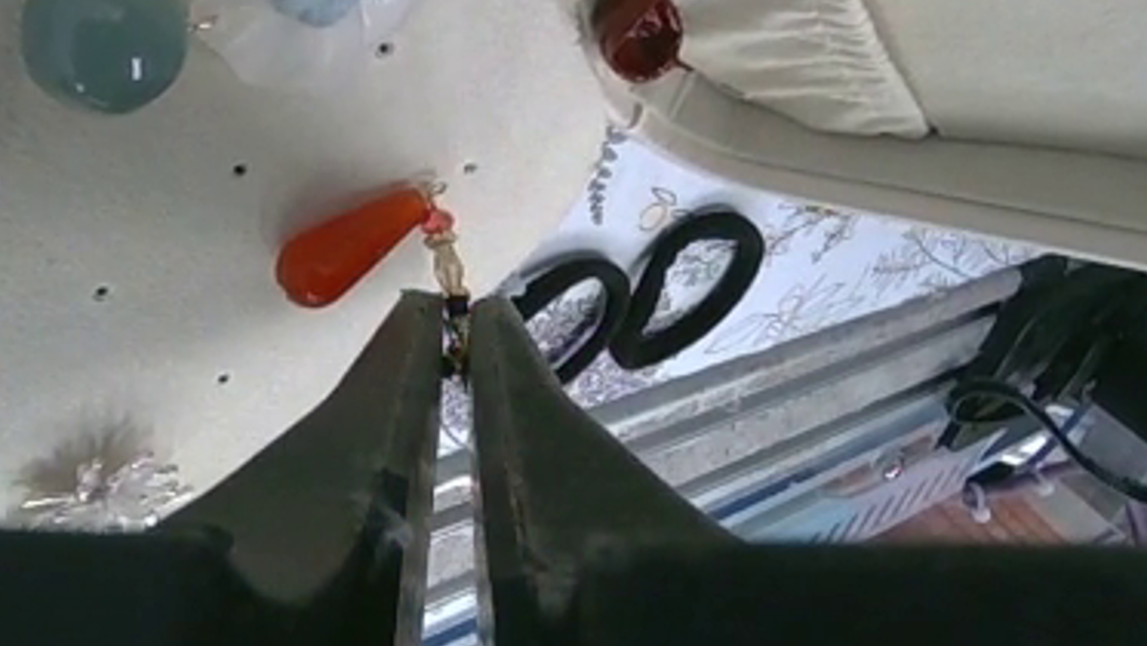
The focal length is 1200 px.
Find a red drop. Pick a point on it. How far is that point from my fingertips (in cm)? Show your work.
Where the fingertips would meet: at (437, 319), depth ≈ 14.9 cm
Red drop: at (321, 263), depth ≈ 14.4 cm
Ahead = object depth − fingertip depth = 14.4 − 14.9 = -0.5 cm
Right of the fingertips ≈ -1.4 cm
Down from the fingertips ≈ -0.7 cm
Straight-line distance = √(ahead² + right² + down²) = √((-0.5)² + (-1.4)² + (-0.7)²) = 1.6 cm
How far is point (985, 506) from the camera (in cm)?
52.9
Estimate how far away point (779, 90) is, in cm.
16.0
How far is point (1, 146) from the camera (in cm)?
11.2
